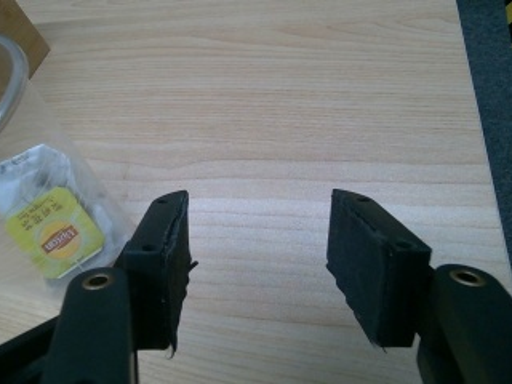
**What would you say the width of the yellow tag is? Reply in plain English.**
The breadth of the yellow tag is about 27 millimeters.

